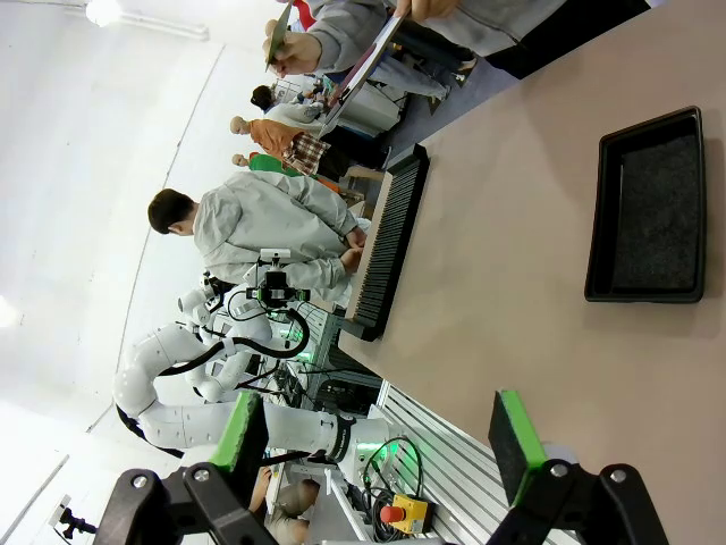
Prompt: How far away does the spot at (545, 18) sit from the point where this was shot? Answer in a sentence.
Response: Measured from the camera, the spot at (545, 18) is 0.60 m away.

Prompt: Looking at this photo, is the spot at (229, 114) or the spot at (577, 265) farther from where the picture was taken? Answer in a sentence.
Response: Between the spot at (229, 114) and the spot at (577, 265), the one lying at greater depth is the spot at (229, 114).

Prompt: What distance separates the spot at (64, 57) from the camera? Answer in a sentence.
Response: In this image, the depth of the spot at (64, 57) is roughly 3.77 m.

